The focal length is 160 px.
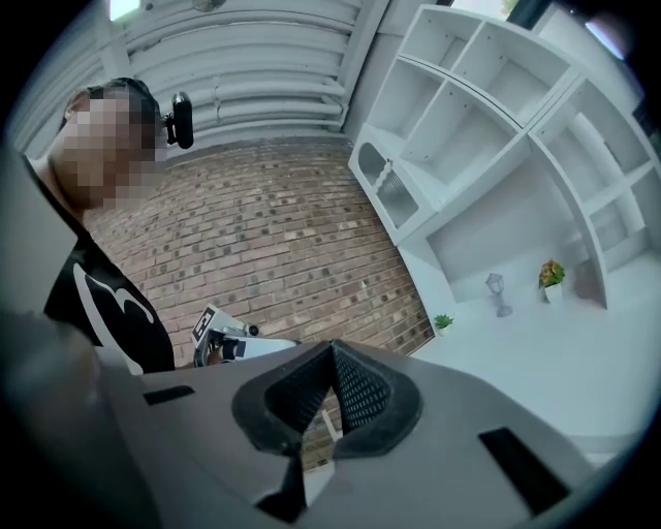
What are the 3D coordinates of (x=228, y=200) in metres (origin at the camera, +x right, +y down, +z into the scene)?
(-0.603, -0.363, 0.781)

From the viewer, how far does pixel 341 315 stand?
2.339 ft

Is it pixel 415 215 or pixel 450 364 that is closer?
pixel 450 364

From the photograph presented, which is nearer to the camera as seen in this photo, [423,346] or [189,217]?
[423,346]

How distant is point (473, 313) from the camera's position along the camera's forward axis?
0.593 meters

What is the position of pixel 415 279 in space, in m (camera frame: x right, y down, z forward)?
(0.418, 0.082, 0.723)

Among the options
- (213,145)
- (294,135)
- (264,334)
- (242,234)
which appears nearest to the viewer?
(264,334)

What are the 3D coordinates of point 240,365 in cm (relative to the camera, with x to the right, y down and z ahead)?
(-4.7, 5.3, 6.5)

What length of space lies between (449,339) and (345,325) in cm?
47.7

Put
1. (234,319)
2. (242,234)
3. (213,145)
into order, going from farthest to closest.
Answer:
(213,145), (242,234), (234,319)

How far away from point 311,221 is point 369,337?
682 mm

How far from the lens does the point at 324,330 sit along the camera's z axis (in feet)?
2.200

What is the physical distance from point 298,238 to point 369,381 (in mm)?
788

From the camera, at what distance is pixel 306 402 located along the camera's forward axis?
0.072 m

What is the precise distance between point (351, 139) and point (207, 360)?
183.1 cm

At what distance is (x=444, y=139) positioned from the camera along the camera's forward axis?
1.760ft

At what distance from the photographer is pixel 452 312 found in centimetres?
70.7

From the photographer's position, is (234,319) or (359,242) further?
(359,242)

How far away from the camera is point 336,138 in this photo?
1299mm

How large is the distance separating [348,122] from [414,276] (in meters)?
1.612

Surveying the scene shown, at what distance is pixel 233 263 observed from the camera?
2.205 feet

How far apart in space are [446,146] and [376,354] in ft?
3.129

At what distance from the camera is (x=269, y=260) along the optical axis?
0.722 meters
